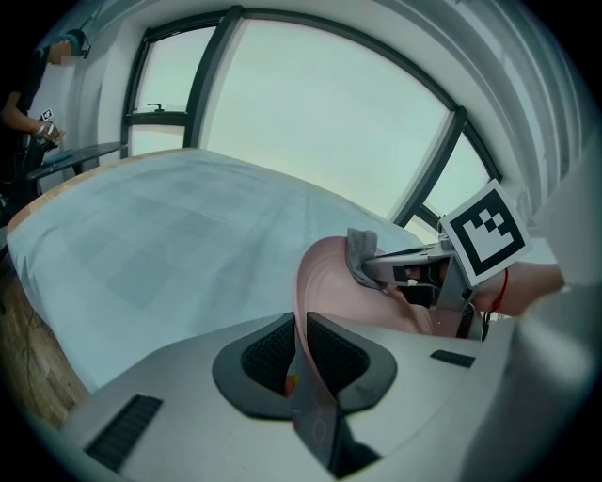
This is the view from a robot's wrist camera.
What's the distance from my viewpoint to the plate at (328, 281) (millimetres)?
167
For this image, is point (190, 288) less than 200mm away from the camera? Write 1 for yes and 0 for no.
1
At what distance from the camera does point (244, 281) appear (millimetres)?
132
Estimate depth: point (226, 243). [millimetres]
159
What depth does the camera see point (366, 281) at (millimetres)?
186
